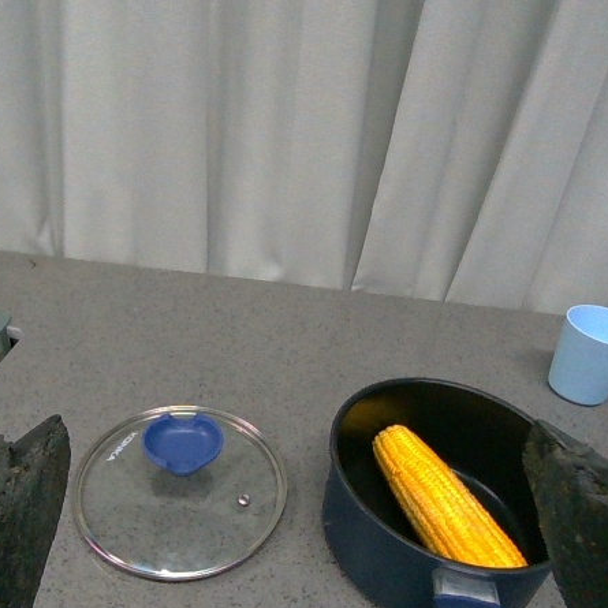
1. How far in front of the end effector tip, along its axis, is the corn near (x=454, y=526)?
About 0.163 metres along the axis.
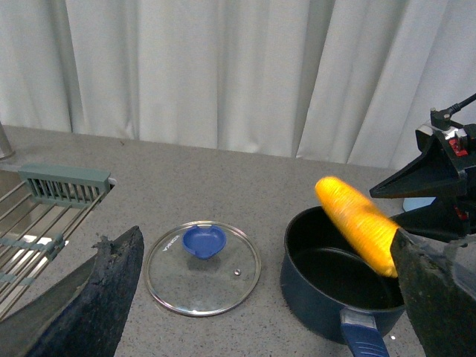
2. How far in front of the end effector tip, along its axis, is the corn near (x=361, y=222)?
About 0.130 metres along the axis.
